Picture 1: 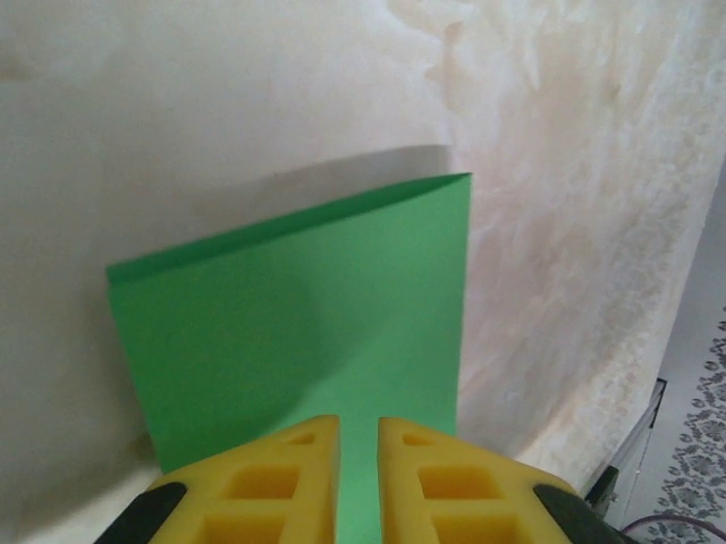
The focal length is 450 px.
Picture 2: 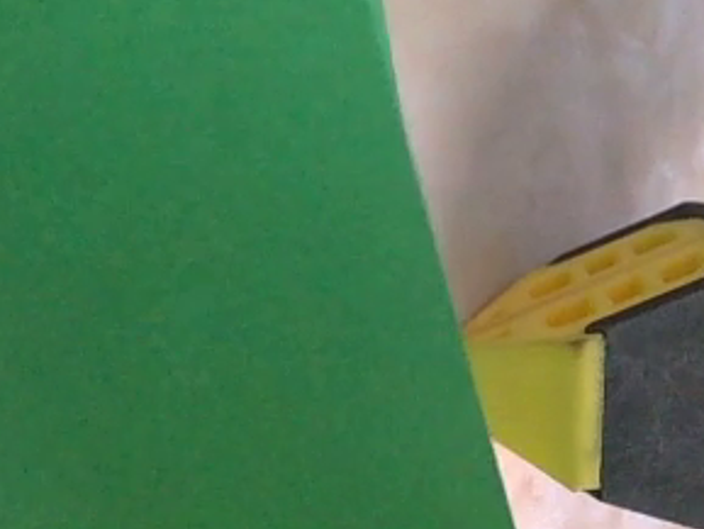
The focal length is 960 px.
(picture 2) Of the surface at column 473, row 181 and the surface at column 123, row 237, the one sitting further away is the surface at column 473, row 181.
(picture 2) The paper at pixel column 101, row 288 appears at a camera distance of 0.091 m.
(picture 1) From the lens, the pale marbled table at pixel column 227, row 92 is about 0.081 m away.
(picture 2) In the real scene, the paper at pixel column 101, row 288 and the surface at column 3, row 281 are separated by 0.009 m, point to point.
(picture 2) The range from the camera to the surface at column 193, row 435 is 0.092 m.
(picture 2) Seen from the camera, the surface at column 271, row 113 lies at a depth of 0.086 m.
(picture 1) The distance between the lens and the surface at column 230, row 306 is 0.086 m.
